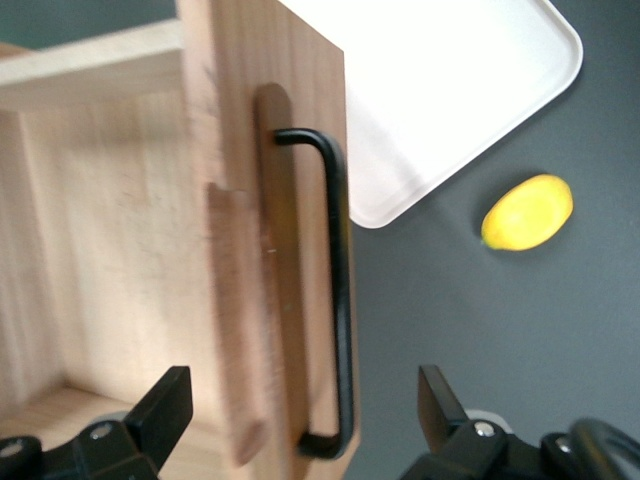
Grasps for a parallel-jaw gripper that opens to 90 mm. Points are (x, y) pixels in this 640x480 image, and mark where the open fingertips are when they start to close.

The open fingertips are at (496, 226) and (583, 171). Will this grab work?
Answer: No

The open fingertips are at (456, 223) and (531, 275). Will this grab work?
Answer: No

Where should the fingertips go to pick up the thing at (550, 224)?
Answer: [[498, 184], [551, 244]]

